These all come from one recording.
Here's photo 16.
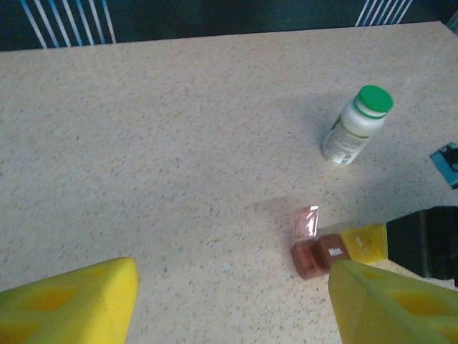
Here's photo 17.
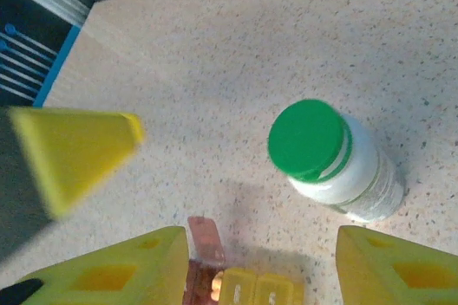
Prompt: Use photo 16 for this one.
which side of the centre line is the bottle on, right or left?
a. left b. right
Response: b

